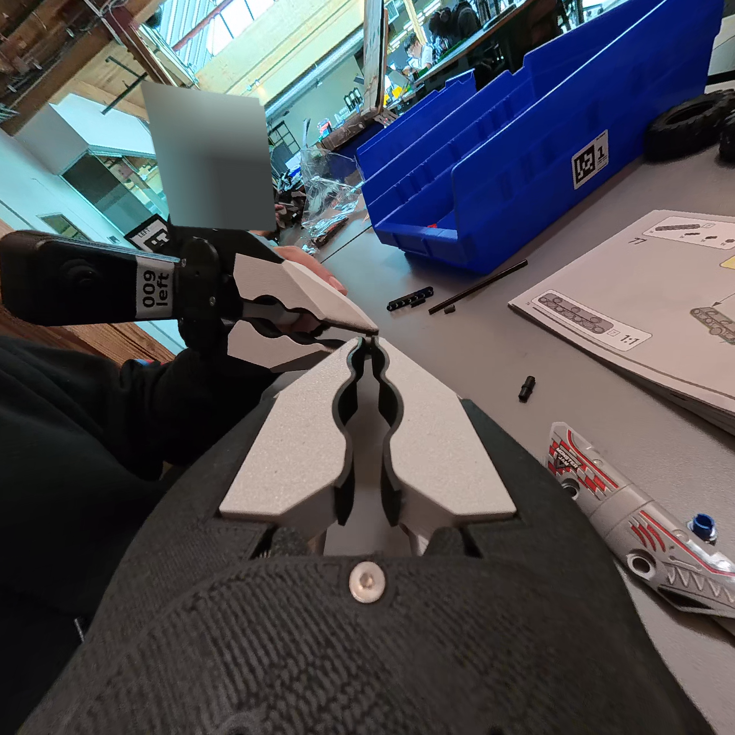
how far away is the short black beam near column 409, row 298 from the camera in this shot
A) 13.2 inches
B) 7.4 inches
A
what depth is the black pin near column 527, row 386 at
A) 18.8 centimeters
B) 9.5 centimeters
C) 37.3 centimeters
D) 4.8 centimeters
A
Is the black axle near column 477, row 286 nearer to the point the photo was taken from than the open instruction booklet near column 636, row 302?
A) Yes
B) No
B
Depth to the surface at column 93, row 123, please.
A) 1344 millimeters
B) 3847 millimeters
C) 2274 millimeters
B
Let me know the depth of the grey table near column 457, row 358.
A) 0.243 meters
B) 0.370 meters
A
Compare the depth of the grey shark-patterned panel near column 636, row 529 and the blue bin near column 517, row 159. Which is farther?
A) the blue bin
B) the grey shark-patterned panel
A
